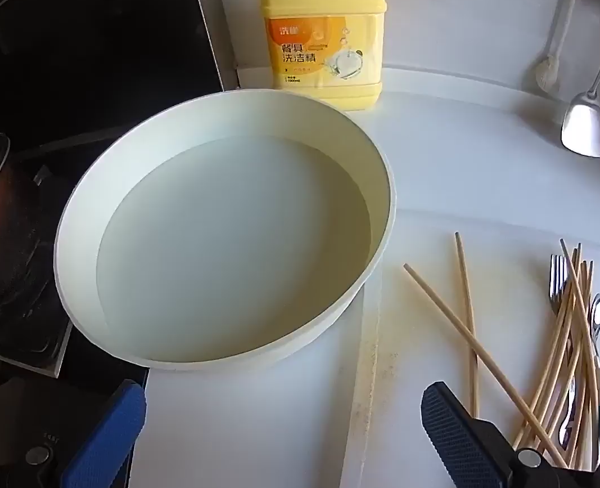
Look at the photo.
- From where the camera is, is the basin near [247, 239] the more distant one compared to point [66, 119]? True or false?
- False
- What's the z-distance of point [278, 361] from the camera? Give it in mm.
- About 255mm from the camera.
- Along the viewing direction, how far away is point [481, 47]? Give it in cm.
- 38.5cm or so.
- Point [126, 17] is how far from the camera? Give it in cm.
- The camera is 31.8cm from point [126, 17].
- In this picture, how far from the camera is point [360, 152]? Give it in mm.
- It's roughly 301mm from the lens.
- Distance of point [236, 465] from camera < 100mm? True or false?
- False
